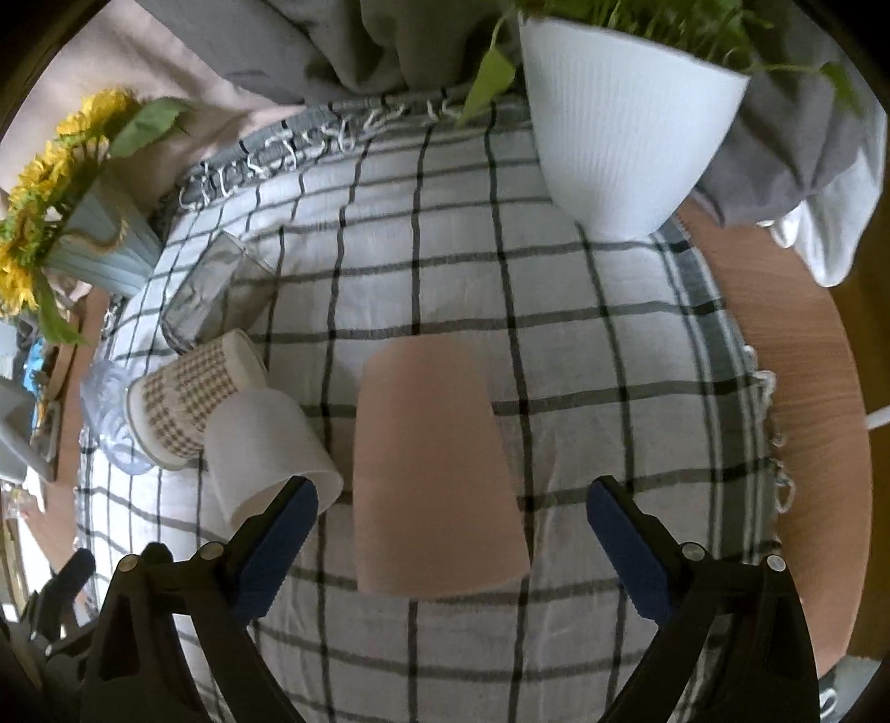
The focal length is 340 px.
If this photo were mirrored left-to-right, would the pink cup @ <434, 473> then appear to the left of the white cup @ <267, 451>?
a. no
b. yes

b

If I push the checked paper cup @ <189, 401> from its right side, will it move away from the centre or toward the centre of the photo?
a. toward the centre
b. away from the centre

b

After a horizontal mirror of the image, is the pink cup @ <434, 473> found to the right or left of the checked paper cup @ <189, 401>?
a. right
b. left

b

